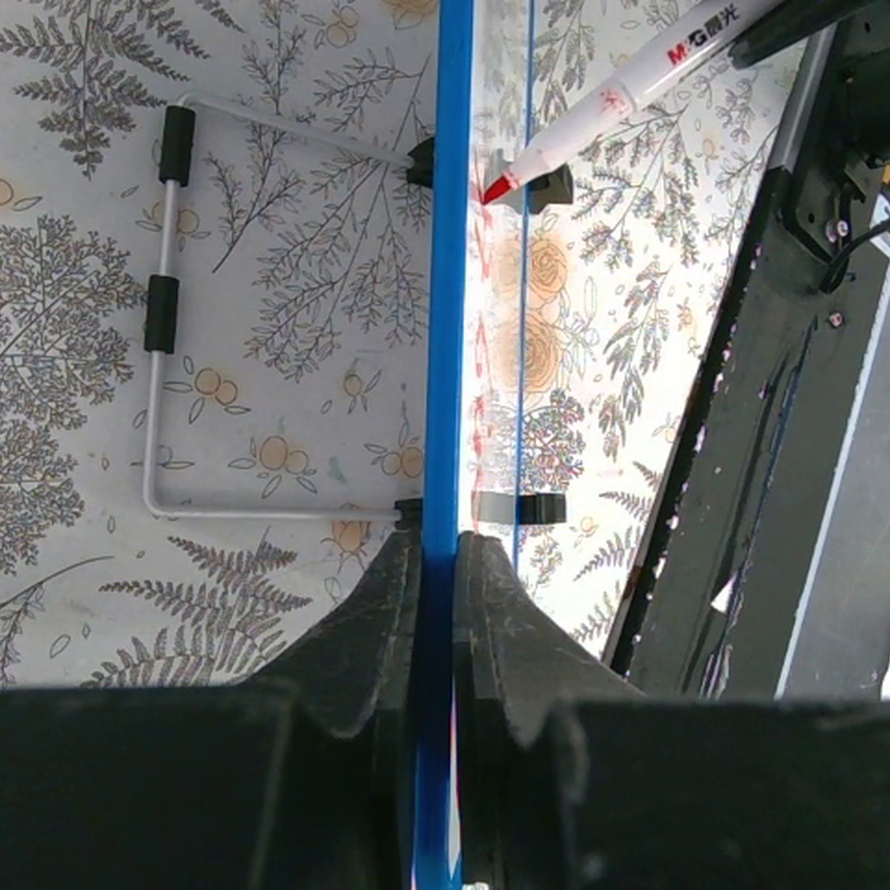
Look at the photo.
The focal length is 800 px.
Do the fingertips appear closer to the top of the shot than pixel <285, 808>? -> yes
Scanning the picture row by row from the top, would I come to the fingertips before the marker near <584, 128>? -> no
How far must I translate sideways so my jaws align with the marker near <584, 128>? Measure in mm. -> 27 mm to the right
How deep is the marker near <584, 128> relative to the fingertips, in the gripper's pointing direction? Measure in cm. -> about 7.3 cm
